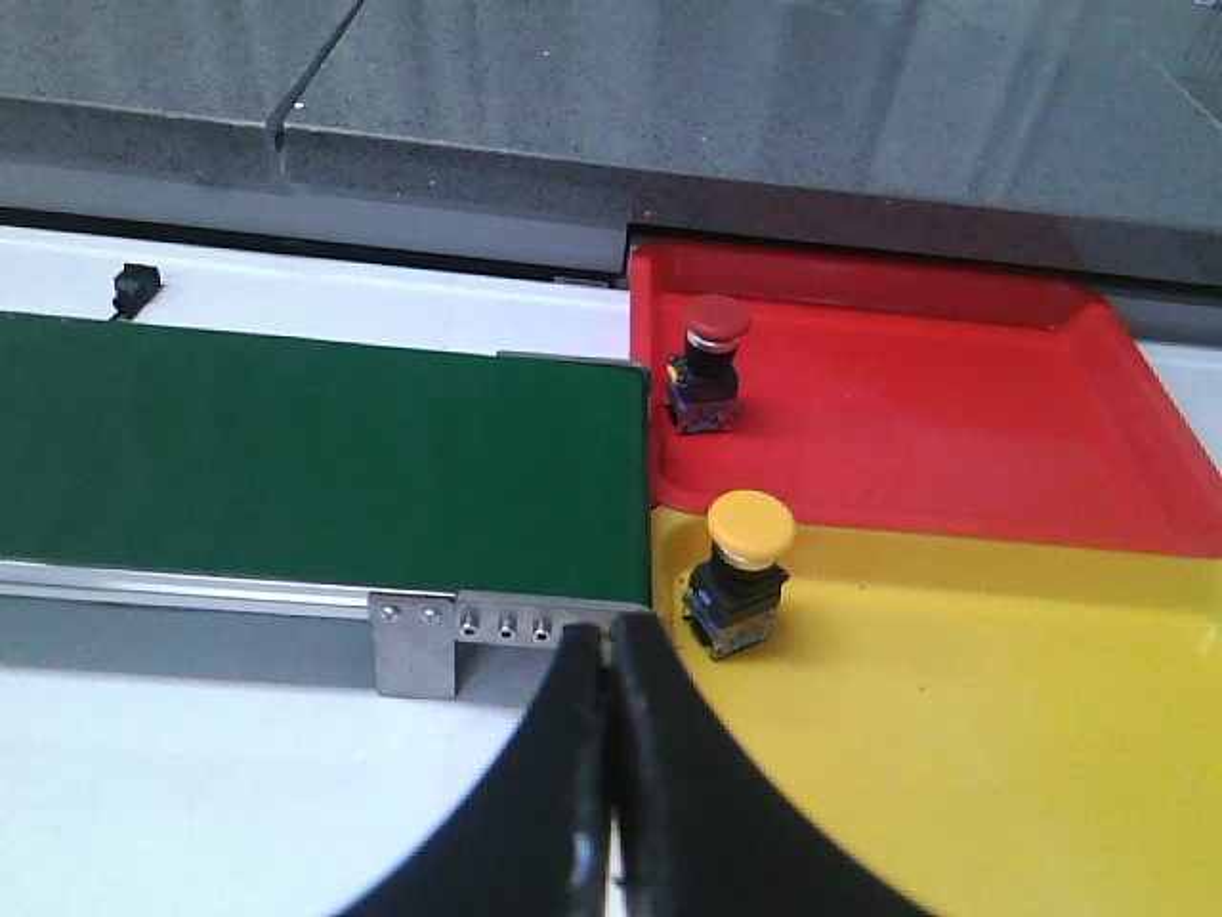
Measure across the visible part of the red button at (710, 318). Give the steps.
True size: about 3.4 cm
Opposite edges: (686, 318), (749, 318)
Size in the image = 749 - 686 = 63 px
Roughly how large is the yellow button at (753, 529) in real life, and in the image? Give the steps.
True size: about 3.6 cm
Opposite edges: (721, 497), (779, 555)
Size in the image = sqrt((779 - 721)^2 + (555 - 497)^2) = 82 px
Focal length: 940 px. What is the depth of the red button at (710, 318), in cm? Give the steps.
Distance = focal length * true size / size in the image = 940 * 3.4 / 63 = 50.7 cm
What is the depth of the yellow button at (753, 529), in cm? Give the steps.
Distance = focal length * true size / size in the image = 940 * 3.6 / 82 = 41.3 cm
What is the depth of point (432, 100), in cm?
61.7
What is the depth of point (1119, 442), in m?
0.570
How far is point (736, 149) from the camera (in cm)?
60.9
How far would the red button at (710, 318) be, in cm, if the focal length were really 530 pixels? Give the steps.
Distance = focal length * true size / size in the image = 530 * 3.4 / 63 = 28.6 cm
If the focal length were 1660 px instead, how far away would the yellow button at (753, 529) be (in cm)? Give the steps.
Distance = focal length * true size / size in the image = 1660 * 3.6 / 82 = 72.9 cm
